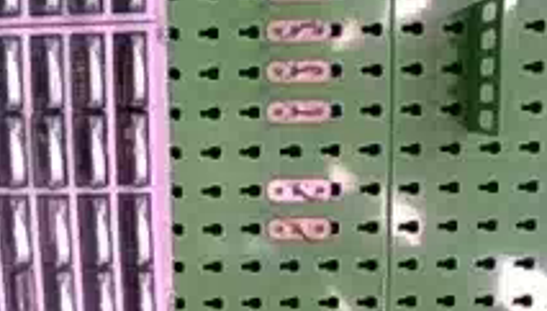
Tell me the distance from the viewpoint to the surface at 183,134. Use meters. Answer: 0.698
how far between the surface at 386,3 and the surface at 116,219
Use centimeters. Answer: 41.8
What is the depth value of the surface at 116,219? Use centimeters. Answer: 54.5
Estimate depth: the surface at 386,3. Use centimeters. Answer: 70.7
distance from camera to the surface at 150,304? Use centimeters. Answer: 55.7
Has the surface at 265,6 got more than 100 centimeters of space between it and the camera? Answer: No
